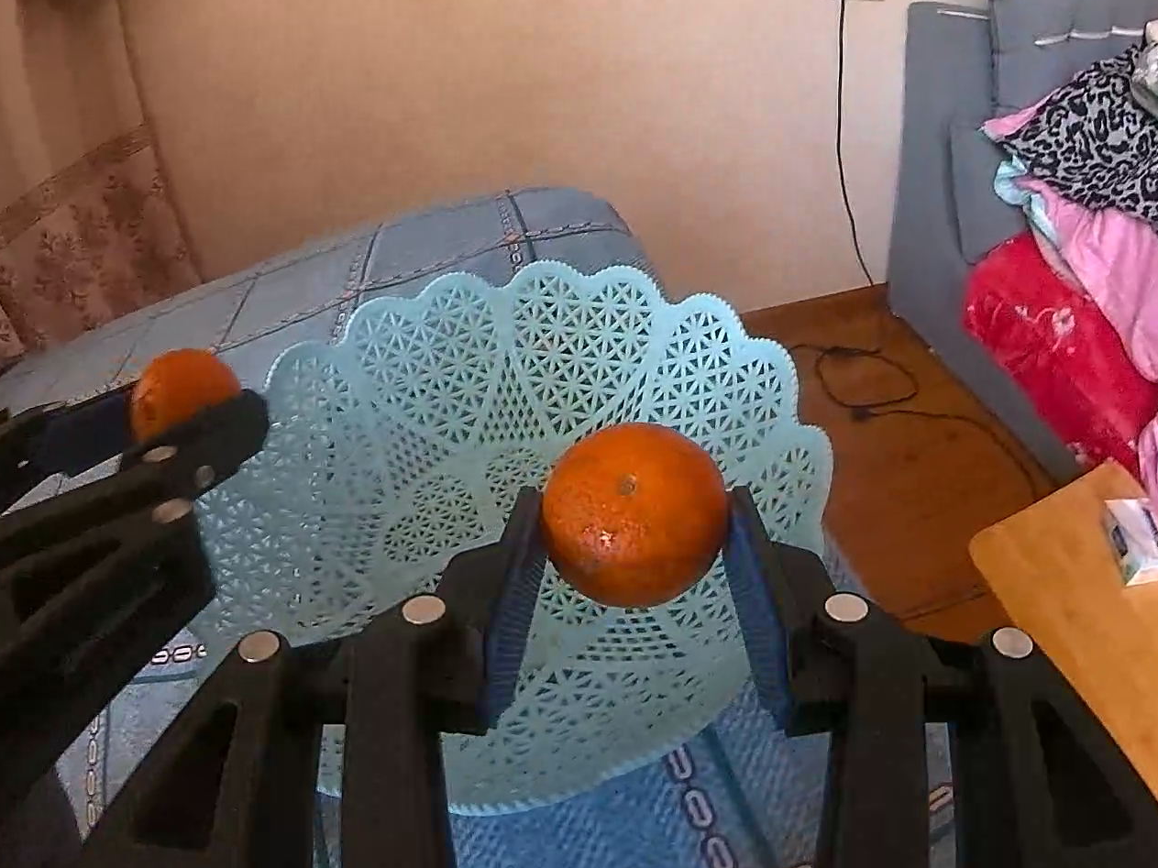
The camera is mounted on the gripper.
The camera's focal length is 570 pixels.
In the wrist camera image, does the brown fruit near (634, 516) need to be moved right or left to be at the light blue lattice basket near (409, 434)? Left
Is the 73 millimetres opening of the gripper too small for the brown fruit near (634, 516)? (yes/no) No
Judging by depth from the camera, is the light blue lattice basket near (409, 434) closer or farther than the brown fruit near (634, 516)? Farther
